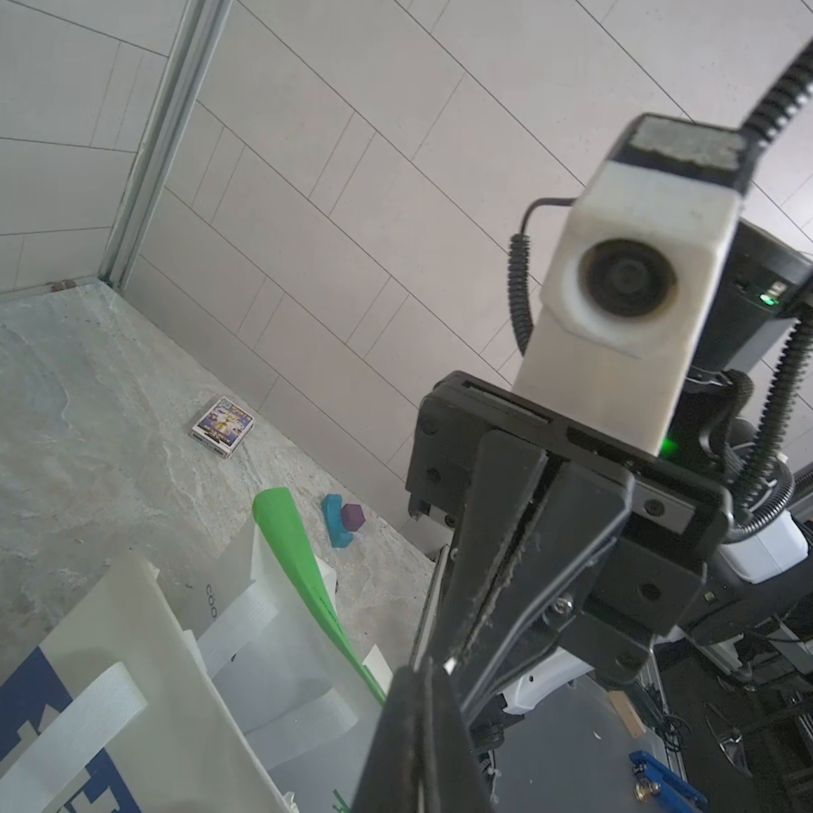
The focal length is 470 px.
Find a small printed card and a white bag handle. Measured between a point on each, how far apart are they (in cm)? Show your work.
Small printed card: at (222, 425), depth: about 69.6 cm
White bag handle: at (109, 703), depth: about 23.0 cm
Gap in the image plane: about 18.2 cm
Depth gap = 69.6 - 23.0 = 46.6 cm
Distance = sqrt(gap in the image plane^2 + depth gap^2) = sqrt(18.2^2 + 46.6^2) = 50.0 cm
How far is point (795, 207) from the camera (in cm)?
55.1
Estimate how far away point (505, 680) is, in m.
0.170
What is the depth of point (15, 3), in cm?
43.3
